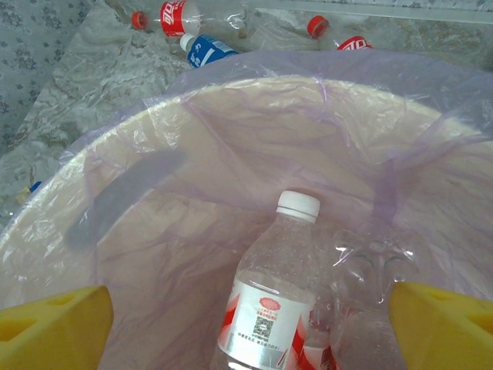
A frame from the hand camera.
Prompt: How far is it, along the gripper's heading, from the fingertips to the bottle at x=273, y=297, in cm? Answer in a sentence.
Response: To be level with the bottle at x=273, y=297, the gripper must still advance 8.3cm.

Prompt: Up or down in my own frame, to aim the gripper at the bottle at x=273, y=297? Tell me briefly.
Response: Move the gripper down.

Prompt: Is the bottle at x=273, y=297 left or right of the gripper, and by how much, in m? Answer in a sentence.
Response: The left/right gap between the gripper fingers and the bottle at x=273, y=297 measures 0.017m to the right.

